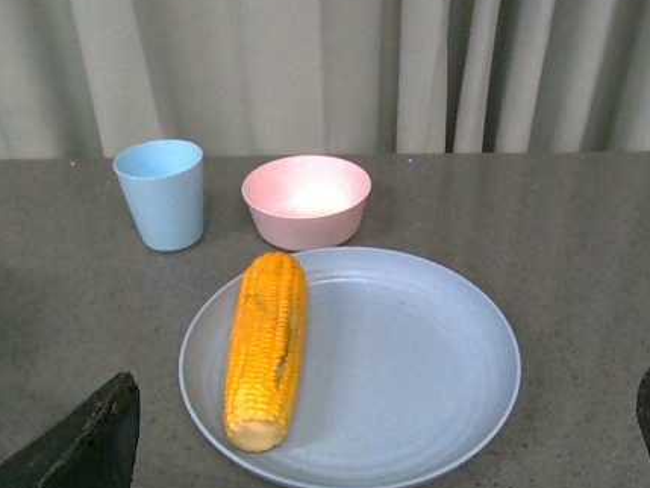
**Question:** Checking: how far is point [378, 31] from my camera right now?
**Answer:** 66.1 cm.

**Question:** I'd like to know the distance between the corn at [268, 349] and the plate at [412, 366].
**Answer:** 10.6 cm.

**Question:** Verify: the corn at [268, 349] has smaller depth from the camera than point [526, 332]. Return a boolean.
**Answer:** True

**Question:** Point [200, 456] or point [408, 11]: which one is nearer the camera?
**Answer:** Point [200, 456].

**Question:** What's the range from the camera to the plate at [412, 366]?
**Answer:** 41.5 cm.

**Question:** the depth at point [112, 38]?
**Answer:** 63.3 cm.

